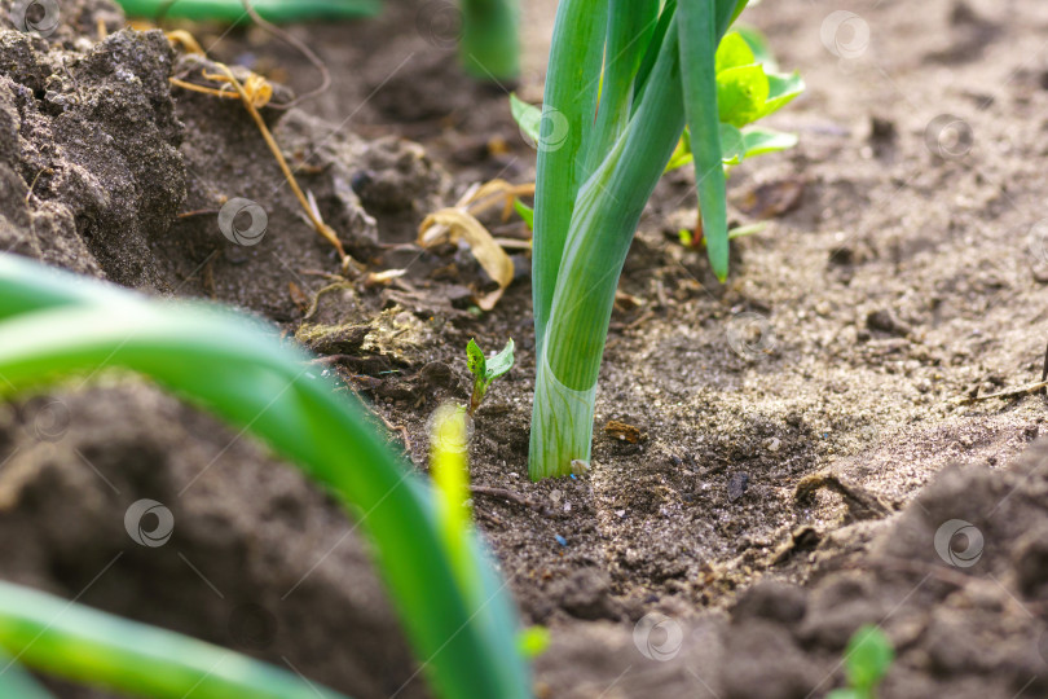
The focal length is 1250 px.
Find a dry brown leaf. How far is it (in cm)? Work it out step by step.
Location: (476, 244)
Edges: (435, 212), (509, 284)
Apparent span = √((509 - 435)² + (284 - 212)²) = 103 px
Physical span ≈ 3.4 cm
Depth = focal length · physical span / apparent span = 1250 · 3.4 / 103 = 41.3 cm
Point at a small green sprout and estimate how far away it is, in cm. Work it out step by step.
Location: (487, 369)
Edges: (470, 414), (510, 341)
Apparent span = √((510 - 470)² + (414 - 341)²) = 83 px
Physical span ≈ 2.3 cm
Depth = focal length · physical span / apparent span = 1250 · 2.3 / 83 = 34.6 cm
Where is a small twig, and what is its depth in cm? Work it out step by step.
Location: (285, 170)
Edges: (223, 64), (347, 268)
Apparent span = √((347 - 223)² + (268 - 64)²) = 239 px
Physical span ≈ 7.9 cm
Depth = focal length · physical span / apparent span = 1250 · 7.9 / 239 = 41.3 cm
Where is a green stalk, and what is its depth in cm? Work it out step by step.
Location: (598, 271)
Edges: (536, 477), (672, 26)
Apparent span = √((672 - 536)² + (477 - 26)²) = 471 px
Physical span ≈ 11.8 cm
Depth = focal length · physical span / apparent span = 1250 · 11.8 / 471 = 31.3 cm
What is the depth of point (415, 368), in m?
0.368
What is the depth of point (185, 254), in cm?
39.3
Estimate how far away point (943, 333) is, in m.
0.414
